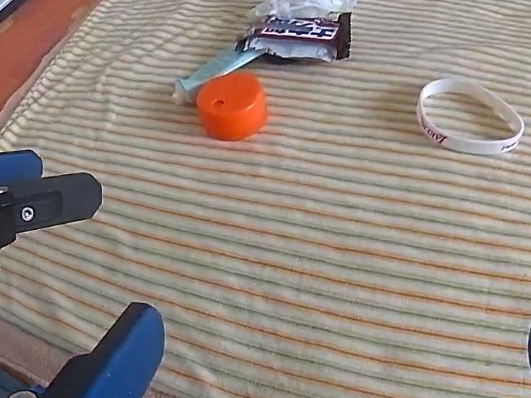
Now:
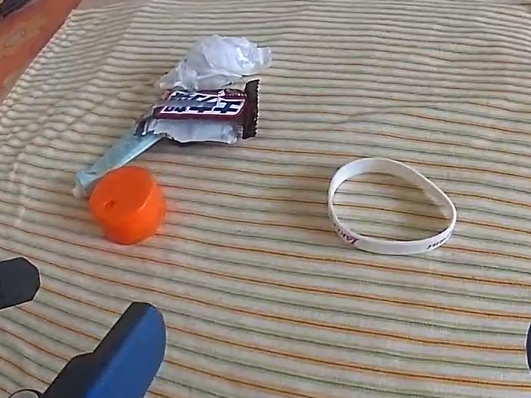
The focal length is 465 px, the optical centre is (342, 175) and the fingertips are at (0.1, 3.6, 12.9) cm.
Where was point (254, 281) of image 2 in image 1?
[356, 169]
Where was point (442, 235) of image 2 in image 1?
[513, 140]
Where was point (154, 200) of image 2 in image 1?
[261, 102]
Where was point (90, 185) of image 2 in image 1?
[194, 89]
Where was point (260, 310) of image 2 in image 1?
[364, 192]
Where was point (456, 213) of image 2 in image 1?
[523, 125]
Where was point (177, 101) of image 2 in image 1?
[276, 25]
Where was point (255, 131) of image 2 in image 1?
[347, 54]
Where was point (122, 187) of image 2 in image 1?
[229, 90]
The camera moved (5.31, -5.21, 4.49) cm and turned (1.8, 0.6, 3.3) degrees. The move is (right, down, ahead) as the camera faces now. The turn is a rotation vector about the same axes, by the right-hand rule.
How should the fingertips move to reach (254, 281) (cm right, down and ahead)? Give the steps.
Same point in image 1: (356, 169)
Lens distortion: small
Corrected for the turn = (356, 169) rotated by (-1.8, -0.6, -3.3) degrees = (351, 183)
Parallax in y = 183 - 281 = -98 px
Pixels from centre = 183 - 175 = 8 px
Depth = (focal length * move down - pixels from centre * move ahead) / parallax = (465 * (-5.21) - 8 * 4.49) / (-98) = (-2422.65 - 35.92) / (-98) = -2458.57 / (-98) = 25.1 cm
Right of the camera: about -4.9 cm
Down from the camera: about 5.9 cm
From the fingertips = (right, down, depth) - fingertips = (-4.9, 5.9, 25.1) - (0.1, 3.6, 12.9) = (-5.0, 2.3, 12.2) cm
Between the fingers? no
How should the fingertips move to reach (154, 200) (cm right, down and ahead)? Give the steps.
Same point in image 1: (261, 102)
Lens distortion: too large to triangulate
Depth: about 26.3 cm
Right of the camera: about -11.3 cm
Down from the camera: about 1.5 cm
From the fingertips = (right, down, depth) - fingertips = (-11.3, 1.5, 26.3) - (0.1, 3.6, 12.9) = (-11.4, -2.1, 13.4) cm
Between the fingers? no
